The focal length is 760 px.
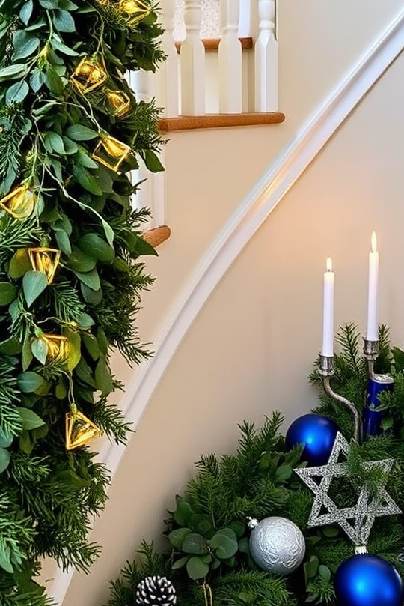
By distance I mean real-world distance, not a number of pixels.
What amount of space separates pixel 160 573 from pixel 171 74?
90cm

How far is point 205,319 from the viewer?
1530mm

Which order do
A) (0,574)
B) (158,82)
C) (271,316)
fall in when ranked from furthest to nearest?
1. (271,316)
2. (158,82)
3. (0,574)

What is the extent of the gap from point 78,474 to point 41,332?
0.21 meters

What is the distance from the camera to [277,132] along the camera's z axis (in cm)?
164

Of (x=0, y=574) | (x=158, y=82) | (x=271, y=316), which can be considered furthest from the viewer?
(x=271, y=316)

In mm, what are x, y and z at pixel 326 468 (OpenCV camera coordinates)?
(250, 331, 1580)

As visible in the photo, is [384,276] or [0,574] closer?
[0,574]

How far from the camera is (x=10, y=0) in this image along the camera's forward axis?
2.98 feet

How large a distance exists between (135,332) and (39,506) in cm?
30

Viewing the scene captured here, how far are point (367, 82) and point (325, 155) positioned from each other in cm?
22

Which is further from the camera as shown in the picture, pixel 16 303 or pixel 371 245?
pixel 371 245

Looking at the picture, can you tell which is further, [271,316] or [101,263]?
[271,316]

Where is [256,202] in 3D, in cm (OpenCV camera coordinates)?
(12, -21, 161)

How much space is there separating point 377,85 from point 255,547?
1.11m

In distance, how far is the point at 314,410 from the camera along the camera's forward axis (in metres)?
1.83

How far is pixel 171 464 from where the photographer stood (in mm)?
1493

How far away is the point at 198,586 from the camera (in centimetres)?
137

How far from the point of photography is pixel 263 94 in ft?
5.22

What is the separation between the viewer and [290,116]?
1678 millimetres

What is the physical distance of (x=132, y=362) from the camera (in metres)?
1.11

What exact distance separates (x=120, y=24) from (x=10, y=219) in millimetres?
297

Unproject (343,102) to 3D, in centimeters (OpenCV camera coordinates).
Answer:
(33, -47, 178)
